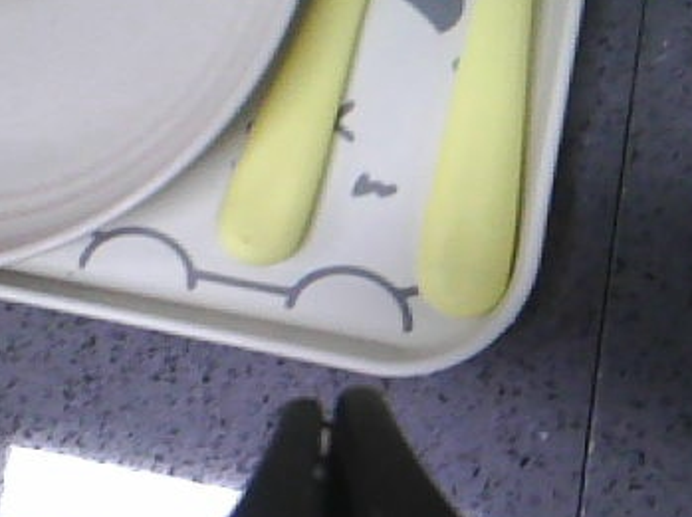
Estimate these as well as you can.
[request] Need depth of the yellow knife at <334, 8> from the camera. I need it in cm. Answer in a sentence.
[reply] Along the camera's viewing axis, the yellow knife at <334, 8> is 24.1 centimetres out.
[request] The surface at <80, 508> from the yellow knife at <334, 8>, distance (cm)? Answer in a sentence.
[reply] The yellow knife at <334, 8> lies at a distance from the surface at <80, 508> of about 14.3 centimetres.
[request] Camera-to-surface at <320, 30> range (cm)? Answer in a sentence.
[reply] The camera depth at the surface at <320, 30> is 24.1 centimetres.
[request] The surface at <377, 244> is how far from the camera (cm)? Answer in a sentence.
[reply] The camera sees the surface at <377, 244> at a depth of 24.1 centimetres.
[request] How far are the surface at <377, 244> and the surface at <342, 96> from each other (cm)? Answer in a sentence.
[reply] The distance of the surface at <377, 244> from the surface at <342, 96> is about 3.8 centimetres.
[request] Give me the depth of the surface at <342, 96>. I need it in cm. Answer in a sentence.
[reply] Relative to the camera, the surface at <342, 96> sits at a depth of 24.2 centimetres.
